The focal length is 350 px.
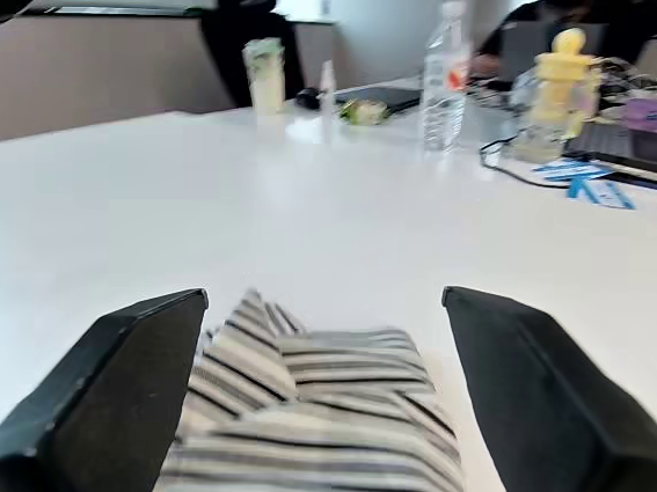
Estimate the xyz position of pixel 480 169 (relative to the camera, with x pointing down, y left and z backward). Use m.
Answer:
(-0.122, -0.245, -0.582)

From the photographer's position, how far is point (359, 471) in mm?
159

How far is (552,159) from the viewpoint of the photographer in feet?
1.960

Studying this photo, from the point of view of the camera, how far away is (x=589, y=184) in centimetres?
52.9

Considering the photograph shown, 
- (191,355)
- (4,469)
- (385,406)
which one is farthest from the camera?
(385,406)

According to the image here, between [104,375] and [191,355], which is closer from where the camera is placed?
[104,375]

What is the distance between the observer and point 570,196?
48.7cm

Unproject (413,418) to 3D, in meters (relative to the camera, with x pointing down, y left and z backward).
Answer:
(0.093, -0.046, -0.183)

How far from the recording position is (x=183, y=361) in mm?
86

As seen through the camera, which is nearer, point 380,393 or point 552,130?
point 380,393

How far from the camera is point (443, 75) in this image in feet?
2.006

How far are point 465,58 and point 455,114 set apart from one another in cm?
8.3

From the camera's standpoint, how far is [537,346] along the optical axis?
6.2cm

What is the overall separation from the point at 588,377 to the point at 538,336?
0.010m

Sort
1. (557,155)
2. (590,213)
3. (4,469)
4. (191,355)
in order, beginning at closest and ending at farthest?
(4,469), (191,355), (590,213), (557,155)

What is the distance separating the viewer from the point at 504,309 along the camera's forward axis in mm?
74

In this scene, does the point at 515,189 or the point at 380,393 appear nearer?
the point at 380,393

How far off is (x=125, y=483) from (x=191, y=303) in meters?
0.044

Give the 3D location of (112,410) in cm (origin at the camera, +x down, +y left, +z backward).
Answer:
(2.8, 3.7, -5.9)

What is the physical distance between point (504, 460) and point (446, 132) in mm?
648

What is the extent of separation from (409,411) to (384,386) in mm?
21

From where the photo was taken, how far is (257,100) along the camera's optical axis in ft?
2.888

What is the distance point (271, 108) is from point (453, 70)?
1.465 feet
